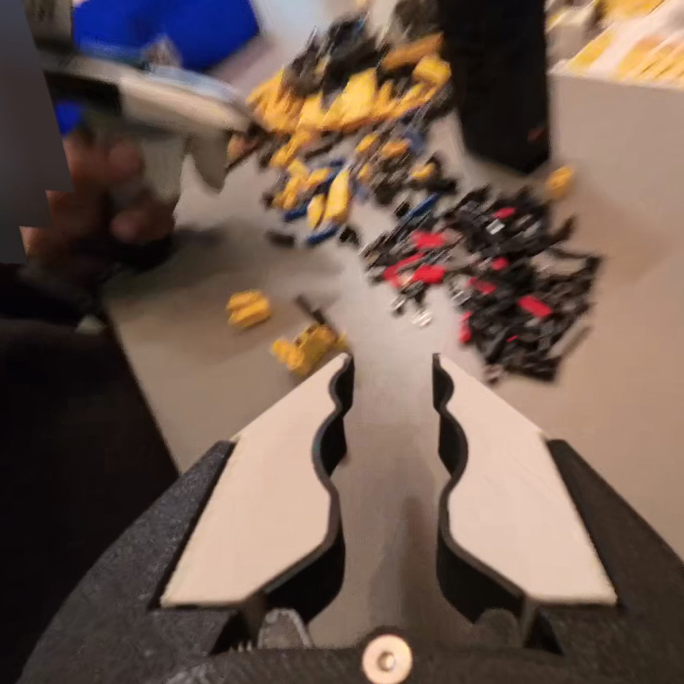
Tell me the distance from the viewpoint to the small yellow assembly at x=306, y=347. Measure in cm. Roughly 21.6 cm from the viewpoint.
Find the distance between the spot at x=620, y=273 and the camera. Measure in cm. Close to 17.9 cm.
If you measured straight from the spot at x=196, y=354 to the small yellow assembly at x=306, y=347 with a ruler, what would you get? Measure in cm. Straight line: 8.9 cm.
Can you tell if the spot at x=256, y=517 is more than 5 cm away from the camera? yes
